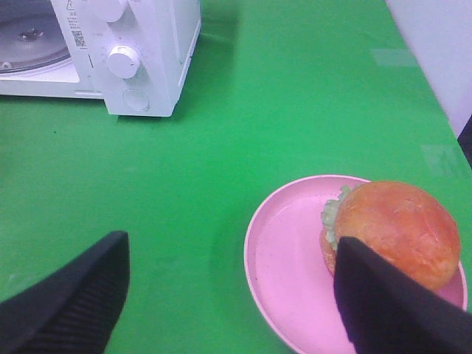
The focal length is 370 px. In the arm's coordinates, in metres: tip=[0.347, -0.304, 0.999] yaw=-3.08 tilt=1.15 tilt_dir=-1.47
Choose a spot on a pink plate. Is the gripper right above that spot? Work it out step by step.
Pink plate: at (287, 258)
Going straight down, the gripper lands: below the picture
Offset right in the picture ≈ 0.043 m
Offset up in the picture ≈ 0.136 m
Picture right, in the arm's axes = (cos(yaw), sin(yaw)) = (cos(-3.08), sin(-3.08)) = (-0.998, -0.062)
Picture up, in the arm's axes = (-sin(yaw), cos(yaw)) = (0.062, -0.998)
Move = offset right × picture right + offset up × picture up = 0.043 × (-0.998, -0.062) + 0.136 × (0.062, -0.998) = (-0.034, -0.138) m
New position = tip + move = (0.347, -0.304) + (-0.034, -0.138) = (0.313, -0.442) m
Length of the move = √((-0.034)² + (-0.138)²) = 0.142 m
Lined up (within 0.02 m)? 0.142 ≥ 0.02, so no
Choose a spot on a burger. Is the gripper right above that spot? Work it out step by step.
Burger: at (394, 229)
Going straight down, the gripper lands: below the picture
Offset right in the picture ≈ 0.120 m
Offset up in the picture ≈ 0.107 m
Picture right, in the arm's axes = (cos(yaw), sin(yaw)) = (cos(-3.08), sin(-3.08)) = (-0.998, -0.062)
Picture up, in the arm's axes = (-sin(yaw), cos(yaw)) = (0.062, -0.998)
Move = offset right × picture right + offset up × picture up = 0.120 × (-0.998, -0.062) + 0.107 × (0.062, -0.998) = (-0.113, -0.114) m
New position = tip + move = (0.347, -0.304) + (-0.113, -0.114) = (0.234, -0.418) m
Length of the move = √((-0.113)² + (-0.114)²) = 0.161 m
Lined up (within 0.02 m)? 0.161 ≥ 0.02, so no
